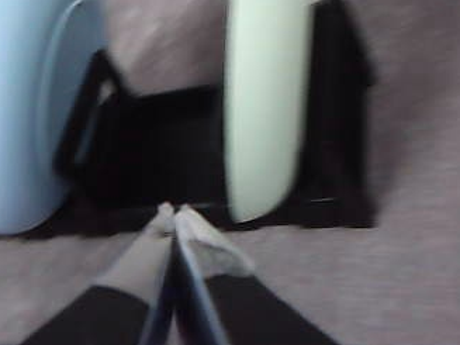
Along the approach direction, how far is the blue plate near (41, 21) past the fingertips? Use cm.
about 22 centimetres
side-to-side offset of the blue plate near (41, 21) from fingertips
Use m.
left 0.07 metres
